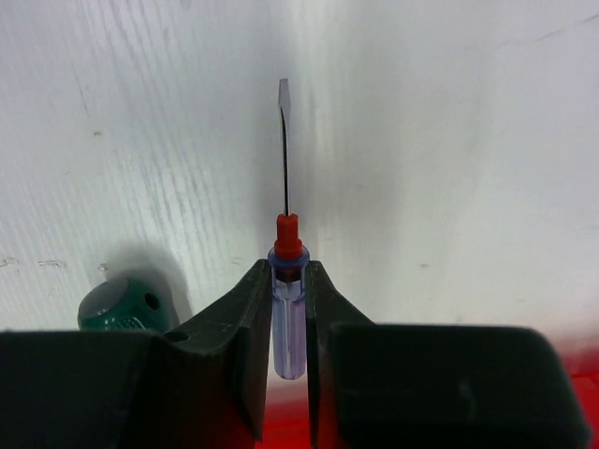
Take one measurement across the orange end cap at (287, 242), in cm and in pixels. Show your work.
True size ~ 1.7 cm
Opposite edges: (286, 215), (289, 259)
Apparent size = sqrt((289 - 286)**2 + (259 - 215)**2) = 44 px
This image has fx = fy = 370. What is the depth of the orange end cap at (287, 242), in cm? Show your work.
Distance from the camera = focal length * true size / apparent size = 370 * 1.7 / 44 = 14.3 cm
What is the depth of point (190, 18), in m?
0.130
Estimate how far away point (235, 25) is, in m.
0.132
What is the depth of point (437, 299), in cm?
19.2
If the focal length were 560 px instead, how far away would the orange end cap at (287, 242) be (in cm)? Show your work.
Distance from the camera = focal length * true size / apparent size = 560 * 1.7 / 44 = 21.6 cm
